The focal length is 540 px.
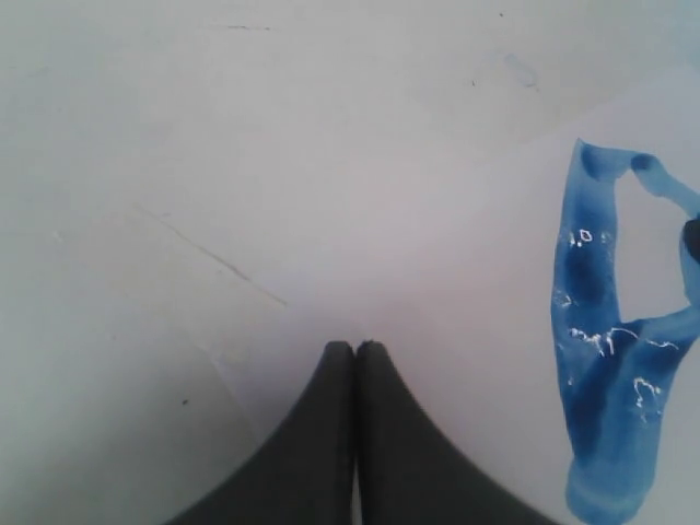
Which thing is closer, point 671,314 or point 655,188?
point 671,314

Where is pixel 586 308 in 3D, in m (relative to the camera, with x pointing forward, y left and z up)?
(0.169, -0.074, -0.022)

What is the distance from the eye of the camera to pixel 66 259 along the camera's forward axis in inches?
4.77

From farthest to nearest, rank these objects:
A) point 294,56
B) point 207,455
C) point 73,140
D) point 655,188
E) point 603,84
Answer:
point 603,84
point 655,188
point 294,56
point 73,140
point 207,455

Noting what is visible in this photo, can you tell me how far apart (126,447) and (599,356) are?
0.428 feet

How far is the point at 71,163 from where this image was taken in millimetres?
133

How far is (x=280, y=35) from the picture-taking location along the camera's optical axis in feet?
0.594

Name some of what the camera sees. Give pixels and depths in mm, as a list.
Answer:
- blue triangle (591, 328): 165 mm

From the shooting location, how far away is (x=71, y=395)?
108 mm

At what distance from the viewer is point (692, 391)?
0.548 feet

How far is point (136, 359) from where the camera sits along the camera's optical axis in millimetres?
116

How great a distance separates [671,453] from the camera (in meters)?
0.152

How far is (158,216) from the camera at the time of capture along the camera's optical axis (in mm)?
134

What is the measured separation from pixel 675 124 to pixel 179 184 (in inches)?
8.70

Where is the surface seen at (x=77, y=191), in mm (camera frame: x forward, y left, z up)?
(130, 65, 11)

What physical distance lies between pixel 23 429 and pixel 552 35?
0.795ft

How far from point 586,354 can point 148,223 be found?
12.8 cm

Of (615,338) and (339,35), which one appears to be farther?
(339,35)
